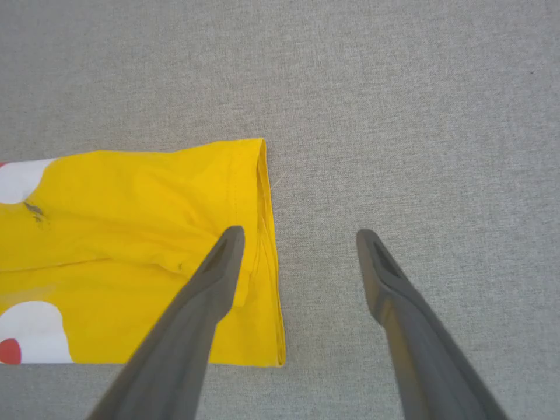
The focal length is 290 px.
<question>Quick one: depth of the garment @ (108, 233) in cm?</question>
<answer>17.9 centimeters.</answer>
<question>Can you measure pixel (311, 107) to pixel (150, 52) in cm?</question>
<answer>12.5 centimeters.</answer>
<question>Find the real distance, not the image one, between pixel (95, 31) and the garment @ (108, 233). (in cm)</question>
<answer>16.2 centimeters.</answer>
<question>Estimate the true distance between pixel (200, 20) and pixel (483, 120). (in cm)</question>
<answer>20.1 centimeters.</answer>
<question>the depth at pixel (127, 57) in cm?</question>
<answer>20.9 centimeters.</answer>
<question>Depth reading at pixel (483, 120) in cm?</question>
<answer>16.5 centimeters.</answer>
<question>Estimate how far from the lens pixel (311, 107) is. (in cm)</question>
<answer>18.0 centimeters.</answer>
